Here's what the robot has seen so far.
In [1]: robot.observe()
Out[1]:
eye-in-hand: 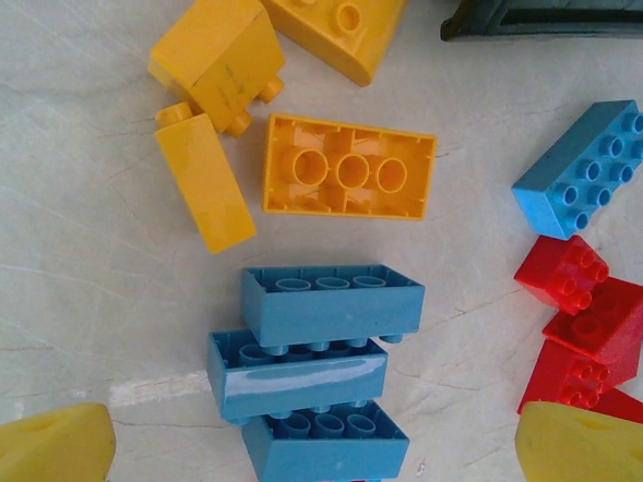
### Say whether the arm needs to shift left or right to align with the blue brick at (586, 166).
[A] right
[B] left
A

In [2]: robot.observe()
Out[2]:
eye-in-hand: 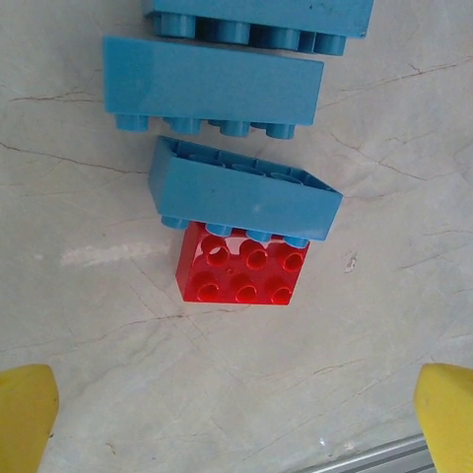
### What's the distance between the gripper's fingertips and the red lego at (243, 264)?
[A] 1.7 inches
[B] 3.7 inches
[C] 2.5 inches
C

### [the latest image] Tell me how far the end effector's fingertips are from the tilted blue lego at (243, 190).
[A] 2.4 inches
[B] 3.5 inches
A

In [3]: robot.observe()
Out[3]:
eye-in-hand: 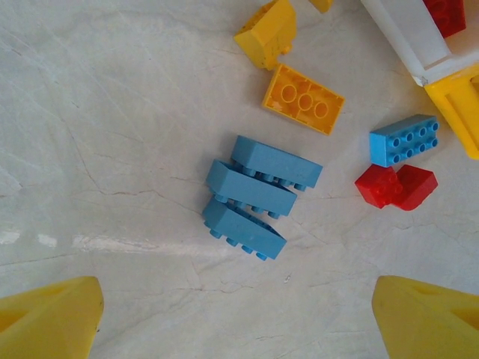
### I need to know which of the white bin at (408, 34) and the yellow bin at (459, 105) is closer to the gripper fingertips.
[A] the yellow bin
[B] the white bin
B

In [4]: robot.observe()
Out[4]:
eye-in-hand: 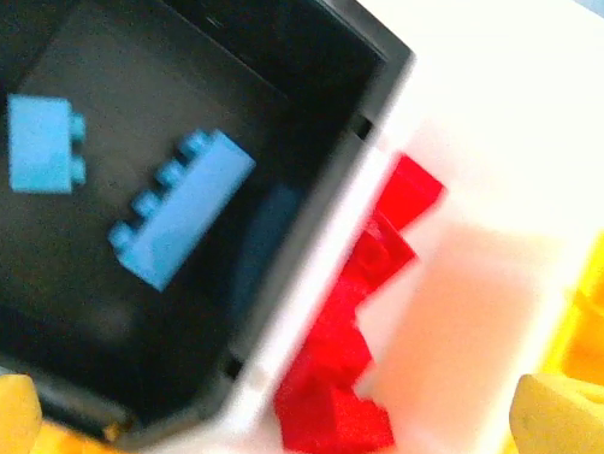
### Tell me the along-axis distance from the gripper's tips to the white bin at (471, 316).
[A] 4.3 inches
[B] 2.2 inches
A

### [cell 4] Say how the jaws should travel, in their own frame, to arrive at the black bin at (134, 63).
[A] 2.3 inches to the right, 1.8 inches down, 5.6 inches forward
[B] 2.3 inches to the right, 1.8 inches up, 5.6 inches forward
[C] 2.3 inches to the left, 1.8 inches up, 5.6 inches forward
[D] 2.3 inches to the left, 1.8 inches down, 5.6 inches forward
C

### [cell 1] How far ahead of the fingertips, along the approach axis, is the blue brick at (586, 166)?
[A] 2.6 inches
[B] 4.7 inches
B

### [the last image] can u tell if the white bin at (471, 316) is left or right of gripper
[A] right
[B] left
A

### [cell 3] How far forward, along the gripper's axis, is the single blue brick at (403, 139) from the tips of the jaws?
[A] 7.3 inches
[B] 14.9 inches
A

